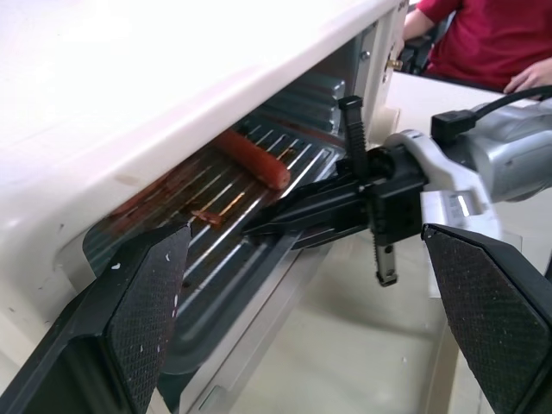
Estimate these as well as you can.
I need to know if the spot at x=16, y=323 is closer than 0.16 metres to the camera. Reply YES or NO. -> YES
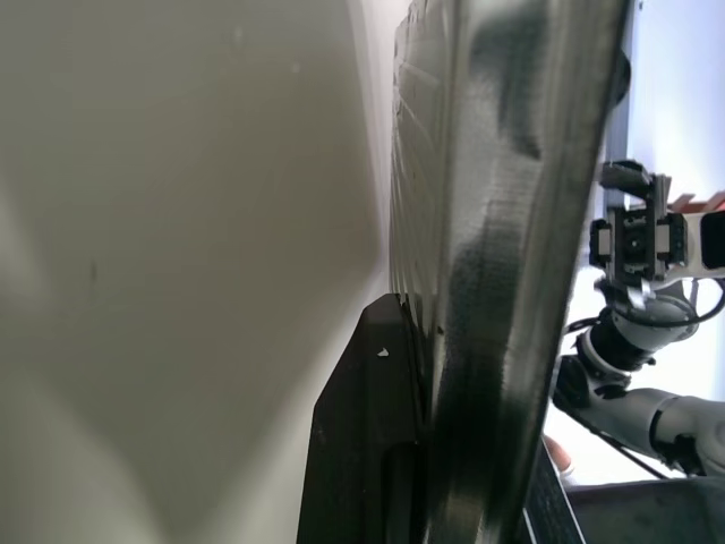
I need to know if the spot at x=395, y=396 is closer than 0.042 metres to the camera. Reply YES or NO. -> NO
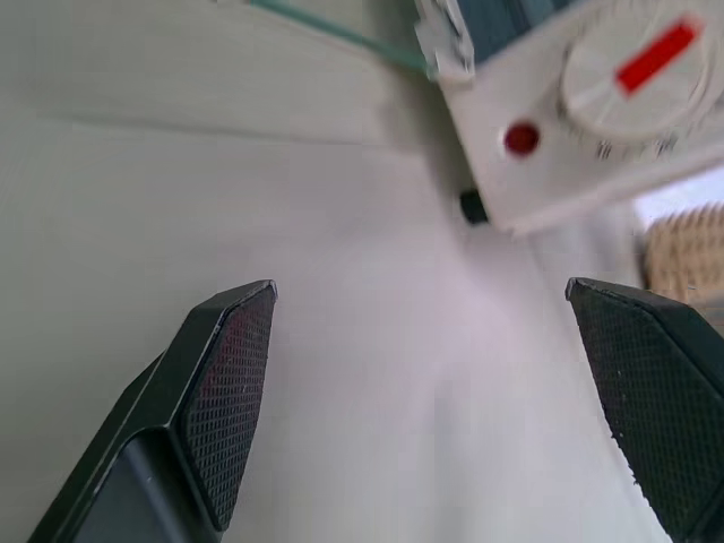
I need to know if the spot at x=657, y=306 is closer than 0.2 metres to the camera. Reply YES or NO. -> YES
